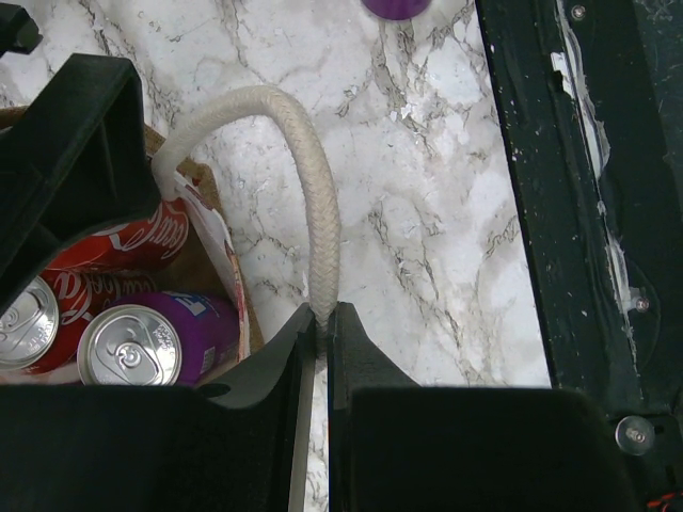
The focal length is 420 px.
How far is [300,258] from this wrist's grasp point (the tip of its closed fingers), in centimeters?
18.4

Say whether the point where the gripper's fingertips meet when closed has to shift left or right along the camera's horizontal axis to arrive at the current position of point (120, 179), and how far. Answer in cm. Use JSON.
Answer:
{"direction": "left", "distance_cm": 8.3}

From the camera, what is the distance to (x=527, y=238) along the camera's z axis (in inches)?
13.10

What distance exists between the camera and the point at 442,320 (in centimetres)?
32.8

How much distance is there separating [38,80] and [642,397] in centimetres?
54.5

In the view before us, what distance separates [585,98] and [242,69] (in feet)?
0.915

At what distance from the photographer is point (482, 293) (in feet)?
1.080

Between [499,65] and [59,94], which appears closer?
[59,94]

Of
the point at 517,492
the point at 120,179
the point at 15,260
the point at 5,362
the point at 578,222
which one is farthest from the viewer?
the point at 578,222

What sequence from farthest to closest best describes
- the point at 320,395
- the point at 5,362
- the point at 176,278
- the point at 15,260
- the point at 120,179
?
the point at 176,278 > the point at 5,362 > the point at 120,179 > the point at 15,260 > the point at 320,395

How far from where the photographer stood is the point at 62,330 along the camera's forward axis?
217 millimetres

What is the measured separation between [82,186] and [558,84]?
348mm

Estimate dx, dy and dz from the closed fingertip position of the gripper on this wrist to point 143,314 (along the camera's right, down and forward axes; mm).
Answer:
(-97, 9, 65)

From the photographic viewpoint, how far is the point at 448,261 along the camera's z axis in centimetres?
33.0

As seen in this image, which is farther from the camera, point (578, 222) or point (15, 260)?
point (578, 222)

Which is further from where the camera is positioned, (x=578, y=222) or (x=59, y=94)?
(x=578, y=222)

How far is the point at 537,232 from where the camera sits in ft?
1.089

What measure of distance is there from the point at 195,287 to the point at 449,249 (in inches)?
7.72

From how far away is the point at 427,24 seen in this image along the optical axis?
1.116 ft

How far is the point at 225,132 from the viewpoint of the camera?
1.100 feet

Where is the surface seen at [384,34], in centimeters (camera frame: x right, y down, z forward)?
(3.2, -18.6, 34.0)

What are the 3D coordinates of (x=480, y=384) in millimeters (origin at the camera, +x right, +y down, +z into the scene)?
(106, 96, 325)

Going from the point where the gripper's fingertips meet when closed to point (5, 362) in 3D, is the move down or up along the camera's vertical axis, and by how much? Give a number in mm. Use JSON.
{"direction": "down", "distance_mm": 33}

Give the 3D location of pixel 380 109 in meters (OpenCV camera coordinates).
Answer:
(0.028, -0.123, 0.337)

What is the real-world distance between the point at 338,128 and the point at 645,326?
28.8 centimetres

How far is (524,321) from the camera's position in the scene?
0.328 m

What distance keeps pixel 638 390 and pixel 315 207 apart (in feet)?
1.090
